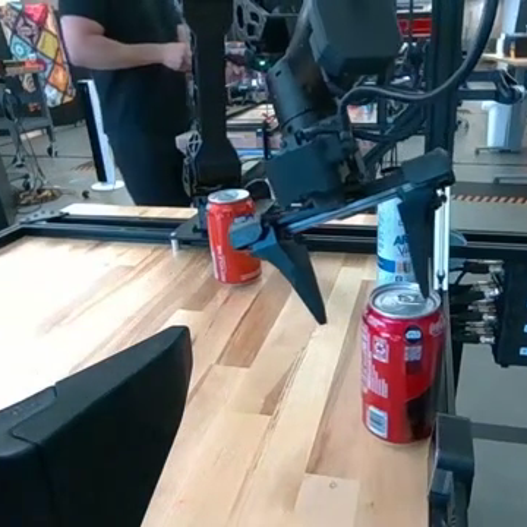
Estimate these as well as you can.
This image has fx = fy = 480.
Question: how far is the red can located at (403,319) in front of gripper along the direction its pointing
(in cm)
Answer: About 21.6 cm.

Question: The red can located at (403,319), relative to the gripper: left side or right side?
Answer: right

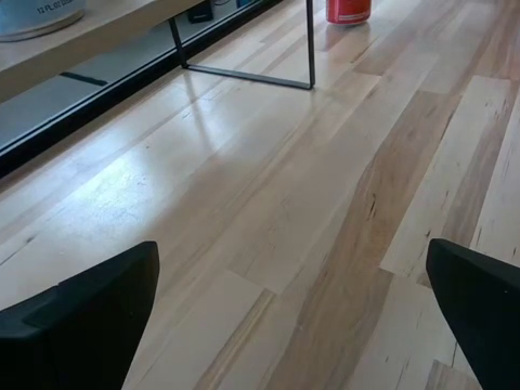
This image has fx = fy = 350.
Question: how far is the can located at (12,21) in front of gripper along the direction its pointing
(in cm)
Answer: About 9.3 cm.

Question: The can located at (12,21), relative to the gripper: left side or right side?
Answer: left

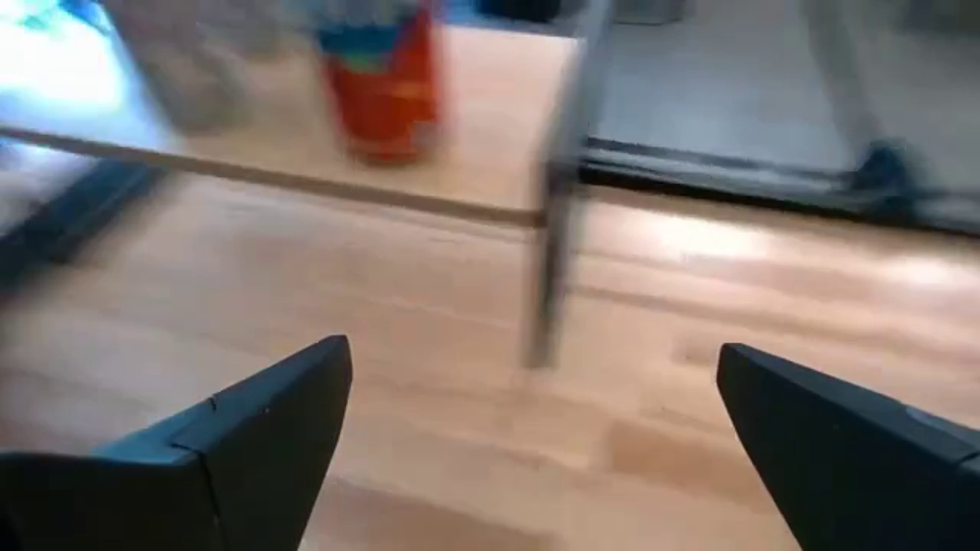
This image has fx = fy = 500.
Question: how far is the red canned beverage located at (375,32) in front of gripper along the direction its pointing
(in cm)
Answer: About 14.1 cm.

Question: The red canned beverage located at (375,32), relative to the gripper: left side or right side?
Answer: left

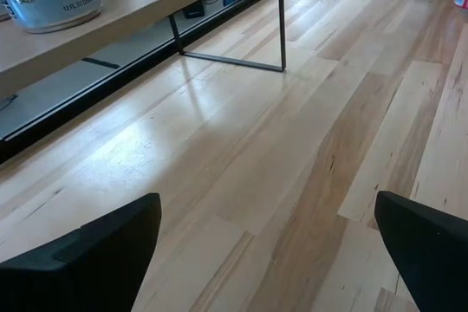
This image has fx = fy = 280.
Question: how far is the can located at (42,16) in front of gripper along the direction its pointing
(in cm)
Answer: About 9.3 cm.

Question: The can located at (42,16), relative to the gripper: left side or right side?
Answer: left

